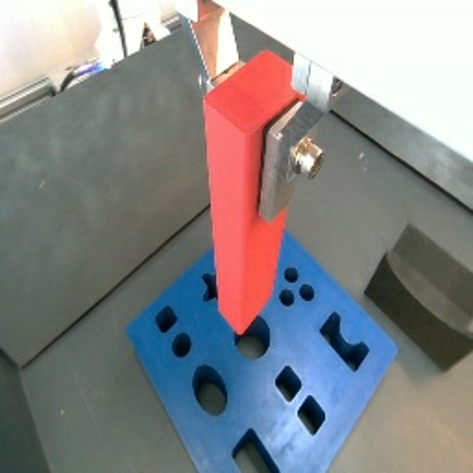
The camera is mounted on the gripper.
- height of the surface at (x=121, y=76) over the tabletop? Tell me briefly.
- Its height is 160mm.
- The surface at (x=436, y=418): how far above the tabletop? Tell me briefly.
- It's 0mm up.
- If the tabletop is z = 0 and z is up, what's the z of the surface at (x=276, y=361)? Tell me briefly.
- Its height is 50mm.
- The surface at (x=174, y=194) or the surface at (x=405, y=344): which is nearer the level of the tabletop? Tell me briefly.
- The surface at (x=405, y=344) is lower.
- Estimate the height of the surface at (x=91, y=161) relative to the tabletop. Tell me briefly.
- Its height is 117mm.
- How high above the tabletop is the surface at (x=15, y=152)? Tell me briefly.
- It's 162mm up.
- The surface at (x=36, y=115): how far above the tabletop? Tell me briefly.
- It's 175mm up.
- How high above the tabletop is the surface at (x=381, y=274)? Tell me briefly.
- Its height is 47mm.
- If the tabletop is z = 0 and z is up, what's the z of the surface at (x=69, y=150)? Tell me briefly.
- Its height is 136mm.
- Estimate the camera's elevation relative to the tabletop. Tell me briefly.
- The camera is at 375mm.
